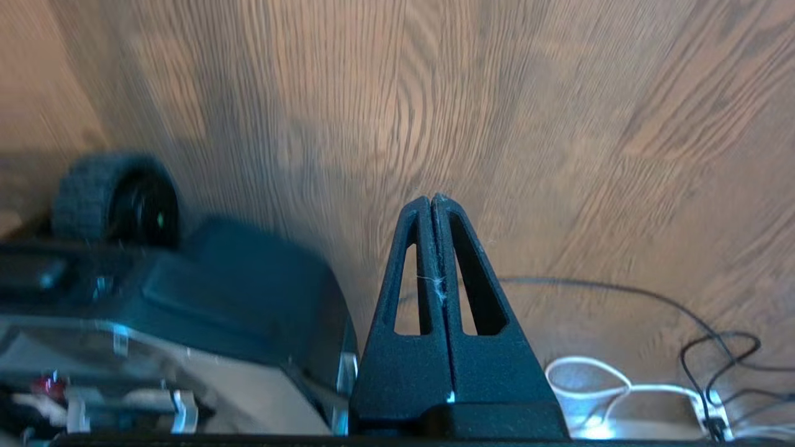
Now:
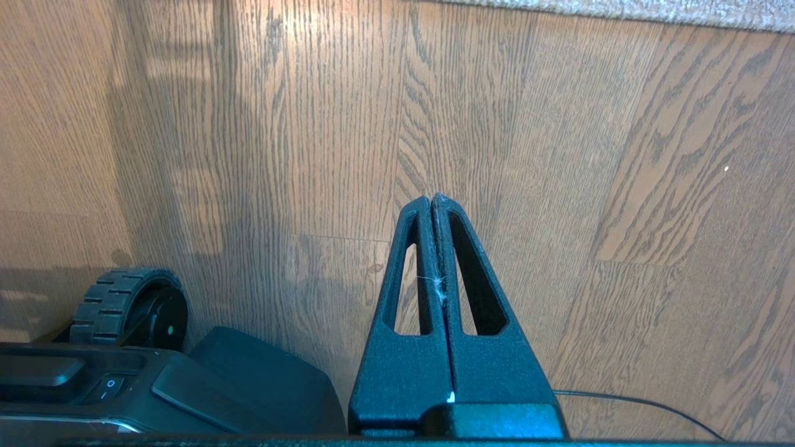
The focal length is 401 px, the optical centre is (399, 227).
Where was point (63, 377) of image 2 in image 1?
[49, 279]
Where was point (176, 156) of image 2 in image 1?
[131, 17]
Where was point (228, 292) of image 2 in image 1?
[218, 178]
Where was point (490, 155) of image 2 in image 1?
[518, 25]
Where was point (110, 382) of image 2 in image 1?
[100, 280]
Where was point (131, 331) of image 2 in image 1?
[117, 222]
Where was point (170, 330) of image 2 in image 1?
[160, 219]
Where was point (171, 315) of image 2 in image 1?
[159, 203]
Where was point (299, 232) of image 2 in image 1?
[289, 115]
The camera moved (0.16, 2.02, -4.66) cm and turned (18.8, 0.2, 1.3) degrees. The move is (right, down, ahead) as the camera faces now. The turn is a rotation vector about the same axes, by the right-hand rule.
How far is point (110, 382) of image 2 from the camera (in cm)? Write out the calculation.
Match in image 1: (100, 280)
Lens distortion: small
Corrected for the turn = (100, 280) rotated by (-18.8, -0.2, -1.3) degrees = (68, 434)
Shift in y = 434 - 382 = 52 px
Pixels from centre = 434 - 227 = 207 px
Depth = (focal length * move down - pixels from centre * move ahead) / shift = (401 * 2.02 - 207 * (-4.66)) / 52 = (810.02 - (-964.62)) / 52 = 1774.64 / 52 = 34.1 cm
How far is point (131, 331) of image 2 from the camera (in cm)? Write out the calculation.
Match in image 1: (117, 222)
Lens distortion: small
Corrected for the turn = (117, 222) rotated by (-18.8, -0.2, -1.3) degrees = (101, 365)
Shift in y = 365 - 331 = 34 px
Pixels from centre = 365 - 227 = 138 px
Depth = (focal length * move down - pixels from centre * move ahead) / shift = (401 * 2.02 - 138 * (-4.66)) / 34 = (810.02 - (-643.08)) / 34 = 1453.1 / 34 = 42.7 cm
